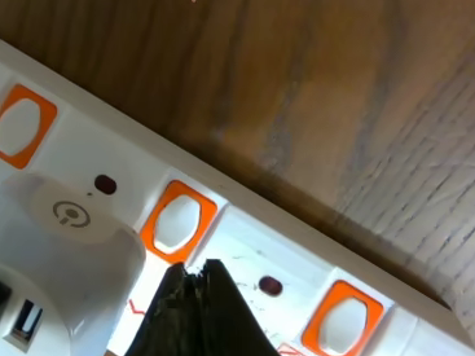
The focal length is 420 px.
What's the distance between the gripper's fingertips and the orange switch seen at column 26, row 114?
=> approximately 7.0 centimeters
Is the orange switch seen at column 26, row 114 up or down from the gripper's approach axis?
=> up
